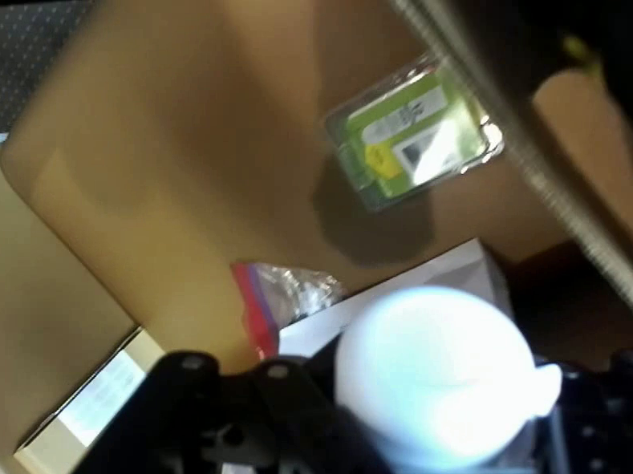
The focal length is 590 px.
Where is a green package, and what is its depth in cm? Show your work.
Position in the image: (411, 132)
Opposite edges: (379, 82), (438, 179)
Apparent span = √((438 - 379)² + (179 - 82)²) = 114 px
Actual span ≈ 9.4 cm
Distance = focal length × actual span / apparent span = 590 × 9.4 / 114 = 48.6 cm
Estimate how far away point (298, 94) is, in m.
0.517
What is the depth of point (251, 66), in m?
0.524
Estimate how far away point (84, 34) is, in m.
0.599
